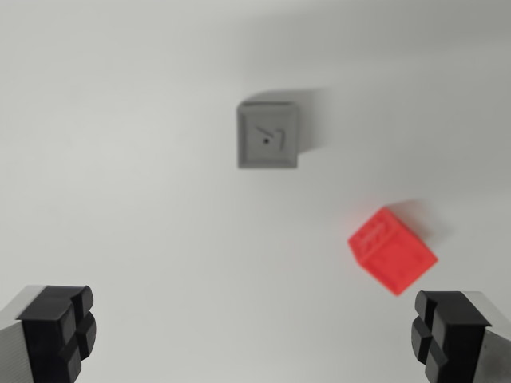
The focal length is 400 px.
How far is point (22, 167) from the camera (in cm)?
42.4
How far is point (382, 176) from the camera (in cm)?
41.7
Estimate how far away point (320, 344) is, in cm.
47.7
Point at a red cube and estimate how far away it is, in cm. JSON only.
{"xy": [386, 247], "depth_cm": 38.8}
